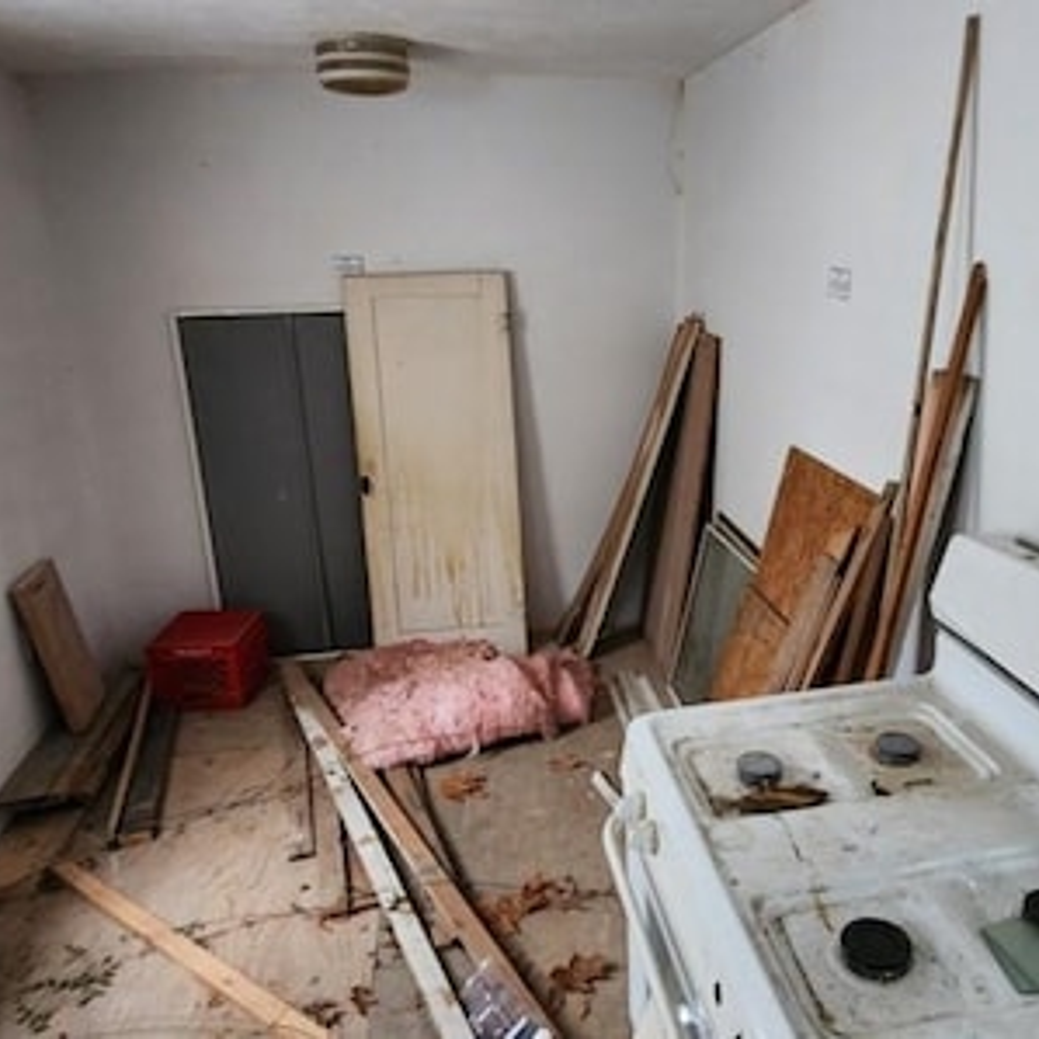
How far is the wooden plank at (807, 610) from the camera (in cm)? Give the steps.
Endpoints: (841, 534), (779, 692)
Real span ≈ 42.3 cm
Apparent span = √((841 - 779)² + (692 - 534)²) = 170 px
Focal length ≈ 890 px
Depth = focal length · real span / apparent span = 890 · 42.3 / 170 = 221.5 cm
